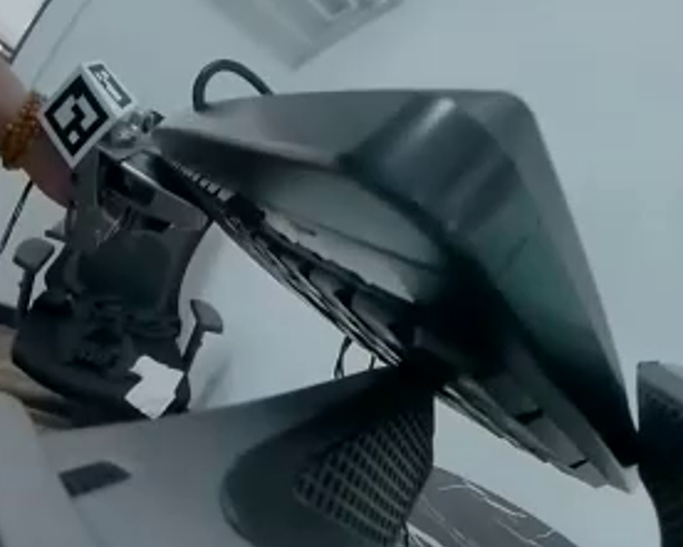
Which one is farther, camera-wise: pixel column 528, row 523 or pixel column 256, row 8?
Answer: pixel column 256, row 8
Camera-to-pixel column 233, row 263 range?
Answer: 159.6 centimetres
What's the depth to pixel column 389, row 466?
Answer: 9.7 centimetres
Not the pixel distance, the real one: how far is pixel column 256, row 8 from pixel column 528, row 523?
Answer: 204.0 centimetres
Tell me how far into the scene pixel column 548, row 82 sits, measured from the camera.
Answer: 79.1 centimetres
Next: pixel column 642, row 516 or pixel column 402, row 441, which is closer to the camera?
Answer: pixel column 402, row 441
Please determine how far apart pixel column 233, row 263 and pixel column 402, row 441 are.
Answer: 155.8 centimetres
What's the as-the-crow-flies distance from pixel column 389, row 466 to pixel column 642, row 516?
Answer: 75.7 centimetres
